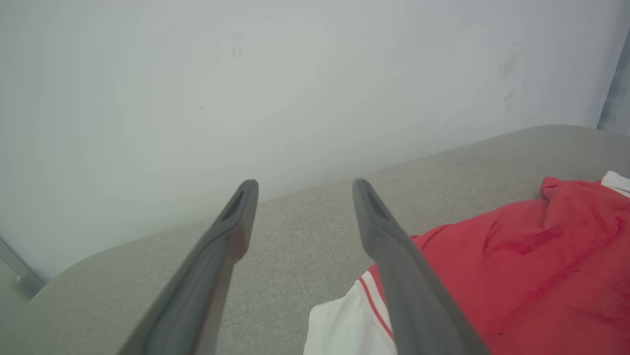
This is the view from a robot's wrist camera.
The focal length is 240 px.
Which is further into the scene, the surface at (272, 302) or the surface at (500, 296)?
Seen from the camera, of the surface at (272, 302) and the surface at (500, 296) the further one is the surface at (272, 302).
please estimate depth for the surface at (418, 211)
The surface at (418, 211) sits 32 cm from the camera.
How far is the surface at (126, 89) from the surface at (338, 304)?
The segment joining the surface at (126, 89) and the surface at (338, 304) has a length of 54 cm.
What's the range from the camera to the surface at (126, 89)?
The picture puts the surface at (126, 89) at a depth of 46 cm.
